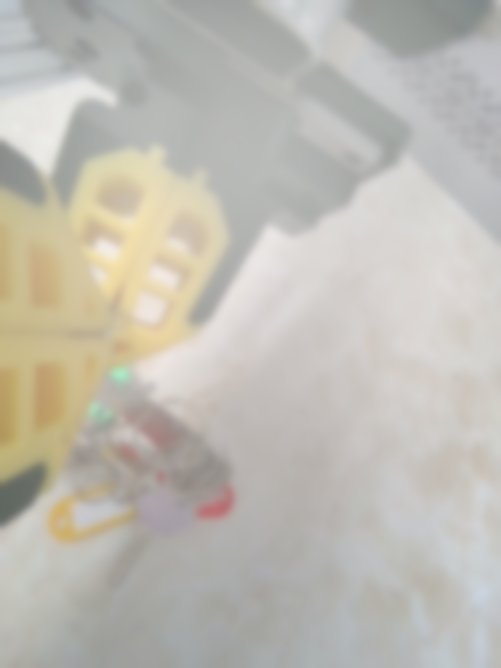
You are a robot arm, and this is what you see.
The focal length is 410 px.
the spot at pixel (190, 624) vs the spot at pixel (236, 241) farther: The spot at pixel (190, 624).
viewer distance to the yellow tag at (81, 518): 21.8 centimetres.
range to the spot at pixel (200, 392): 28.1 centimetres.
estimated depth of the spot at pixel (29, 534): 20.6 centimetres.
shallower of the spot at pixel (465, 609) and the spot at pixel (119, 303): The spot at pixel (119, 303).
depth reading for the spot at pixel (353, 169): 12.6 centimetres.
